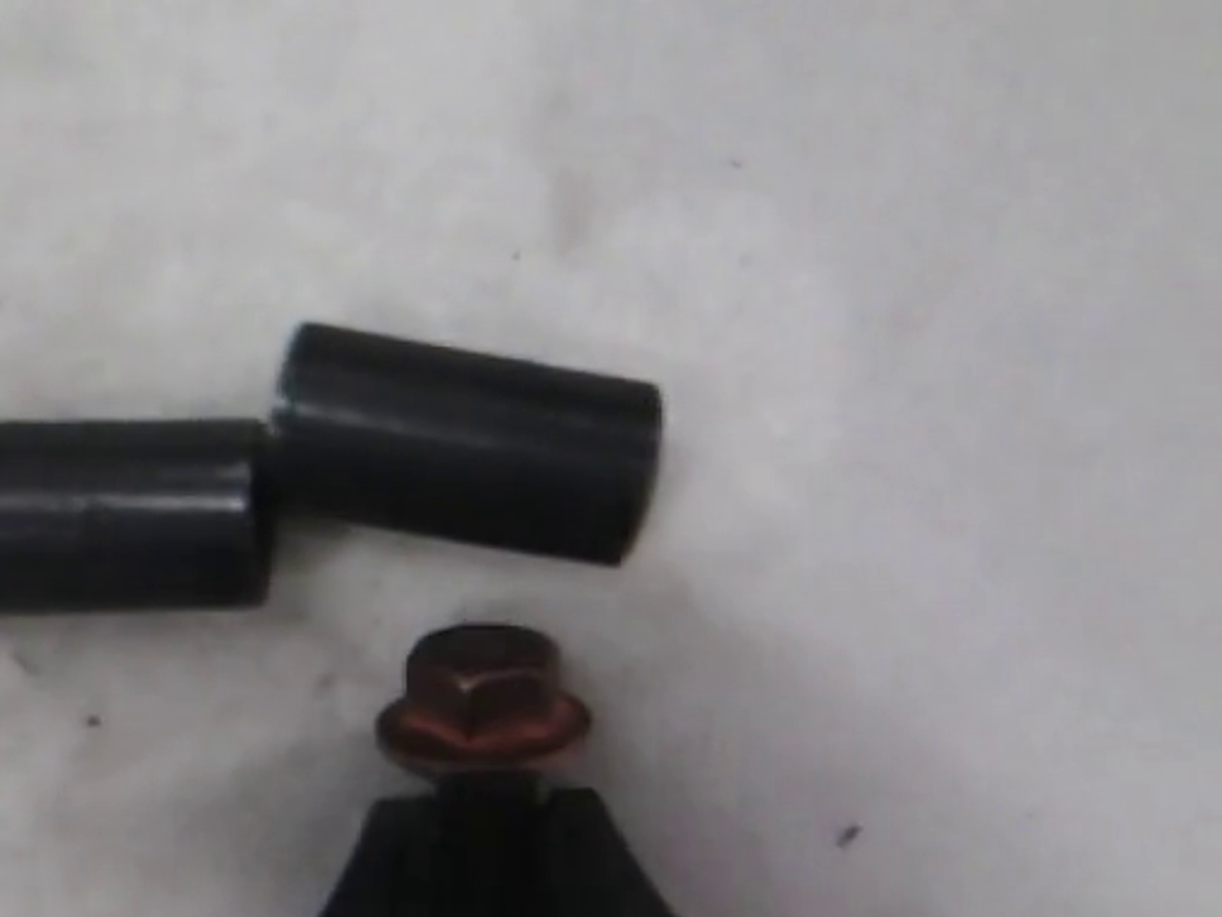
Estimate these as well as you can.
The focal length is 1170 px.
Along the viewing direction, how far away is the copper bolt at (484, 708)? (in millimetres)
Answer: 96 millimetres
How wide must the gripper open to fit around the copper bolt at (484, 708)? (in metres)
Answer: 0.016 metres
